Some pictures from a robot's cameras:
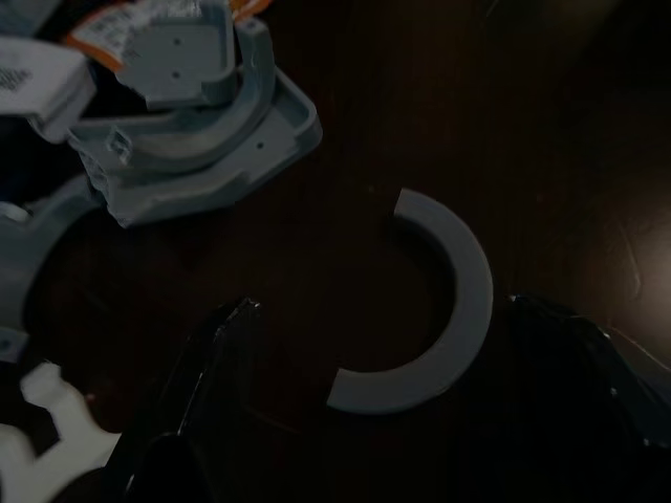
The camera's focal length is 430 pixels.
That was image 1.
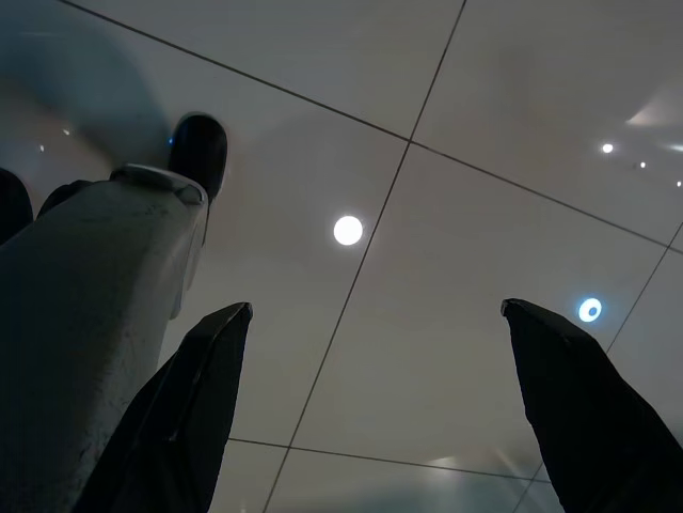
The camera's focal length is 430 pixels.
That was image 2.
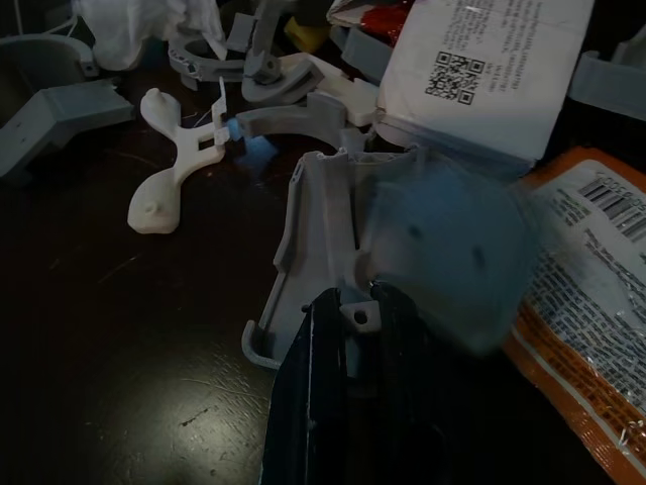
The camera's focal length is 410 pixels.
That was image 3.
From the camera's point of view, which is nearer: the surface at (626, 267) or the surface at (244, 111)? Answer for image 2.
The surface at (244, 111).
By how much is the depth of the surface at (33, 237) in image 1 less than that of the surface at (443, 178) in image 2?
521 millimetres.
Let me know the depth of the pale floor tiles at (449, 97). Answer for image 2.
Approximately 630 millimetres.
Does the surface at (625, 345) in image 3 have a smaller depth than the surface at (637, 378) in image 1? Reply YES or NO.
NO.
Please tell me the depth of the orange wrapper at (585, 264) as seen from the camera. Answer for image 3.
Approximately 111 millimetres.
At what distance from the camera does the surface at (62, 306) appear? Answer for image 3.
Approximately 164 millimetres.
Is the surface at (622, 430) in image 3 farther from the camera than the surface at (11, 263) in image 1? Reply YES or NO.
NO.
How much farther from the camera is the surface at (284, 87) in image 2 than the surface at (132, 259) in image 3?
397 millimetres.
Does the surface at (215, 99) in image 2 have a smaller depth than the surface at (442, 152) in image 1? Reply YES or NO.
NO.
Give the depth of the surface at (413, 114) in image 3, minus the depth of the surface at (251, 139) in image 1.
-26 millimetres.
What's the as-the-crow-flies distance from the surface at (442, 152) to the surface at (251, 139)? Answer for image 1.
Approximately 70 millimetres.
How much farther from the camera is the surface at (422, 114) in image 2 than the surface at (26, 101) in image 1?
483 millimetres.
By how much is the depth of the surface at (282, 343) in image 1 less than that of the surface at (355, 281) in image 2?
575 millimetres.
